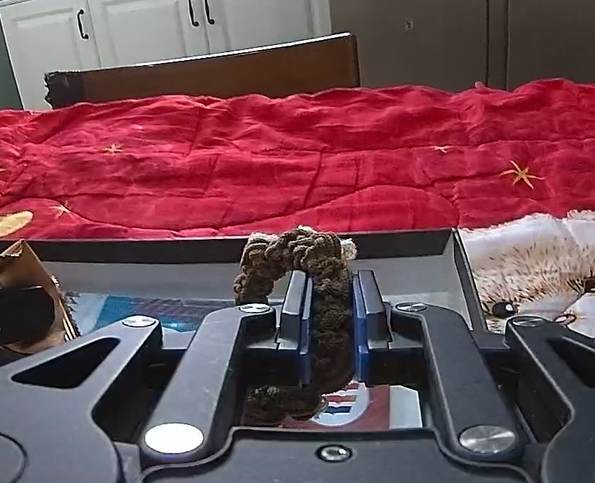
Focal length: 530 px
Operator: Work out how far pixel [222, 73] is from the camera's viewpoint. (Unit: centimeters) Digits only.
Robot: 69.4
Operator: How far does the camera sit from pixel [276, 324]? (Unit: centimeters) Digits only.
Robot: 10.6
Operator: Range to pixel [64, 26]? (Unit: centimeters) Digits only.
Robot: 173.1
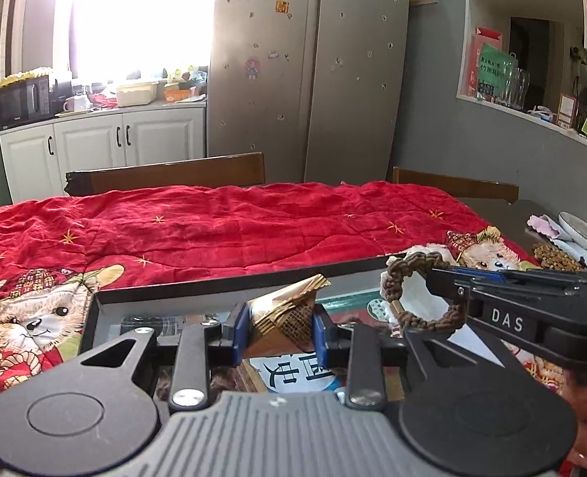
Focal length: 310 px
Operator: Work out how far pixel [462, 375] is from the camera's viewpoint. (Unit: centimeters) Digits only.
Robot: 6.4
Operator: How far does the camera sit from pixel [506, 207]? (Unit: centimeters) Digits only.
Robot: 65.5
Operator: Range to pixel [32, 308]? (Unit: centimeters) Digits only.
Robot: 22.0
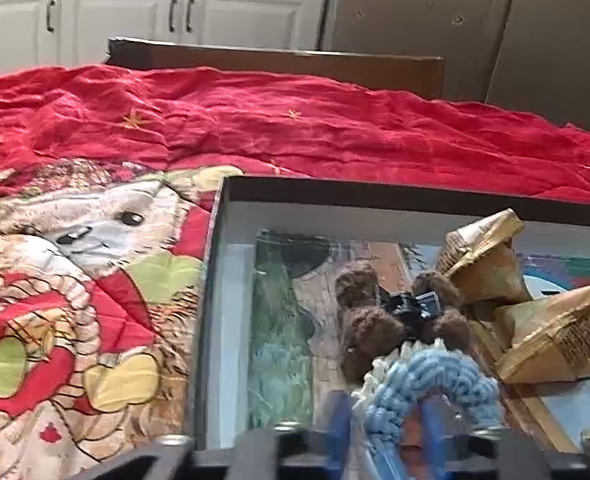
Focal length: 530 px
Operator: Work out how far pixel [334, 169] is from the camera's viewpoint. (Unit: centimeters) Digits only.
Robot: 37.1
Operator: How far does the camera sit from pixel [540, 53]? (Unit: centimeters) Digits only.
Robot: 125.2
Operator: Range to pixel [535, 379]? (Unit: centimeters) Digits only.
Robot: 19.1
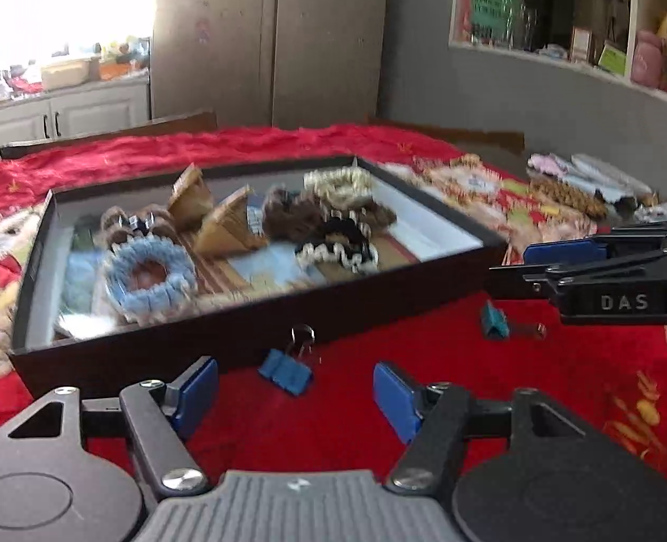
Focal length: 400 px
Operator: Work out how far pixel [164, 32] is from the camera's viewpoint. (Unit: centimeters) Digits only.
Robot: 108.1
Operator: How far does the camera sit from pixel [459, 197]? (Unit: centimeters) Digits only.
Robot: 45.7
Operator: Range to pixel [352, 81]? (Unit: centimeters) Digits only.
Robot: 147.7
